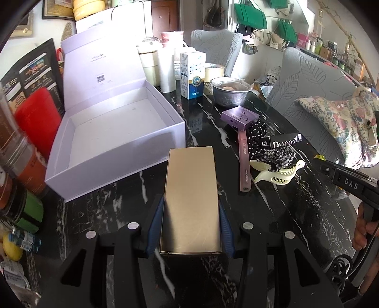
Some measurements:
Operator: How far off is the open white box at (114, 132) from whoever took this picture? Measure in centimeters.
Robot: In camera coordinates, the open white box at (114, 132) has a depth of 26.4 cm.
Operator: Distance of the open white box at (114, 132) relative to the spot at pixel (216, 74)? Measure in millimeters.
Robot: Going straight from the spot at pixel (216, 74) to the open white box at (114, 132) covers 362 mm.
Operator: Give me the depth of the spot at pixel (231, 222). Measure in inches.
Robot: The camera is separated from the spot at pixel (231, 222) by 3.3 in.
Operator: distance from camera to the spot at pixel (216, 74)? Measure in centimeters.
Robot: The z-distance from the camera to the spot at pixel (216, 74) is 41.2 cm.
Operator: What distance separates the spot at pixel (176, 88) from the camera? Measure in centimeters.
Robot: The range from the camera to the spot at pixel (176, 88) is 40.0 cm.
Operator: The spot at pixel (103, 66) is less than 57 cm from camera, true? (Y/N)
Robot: Y
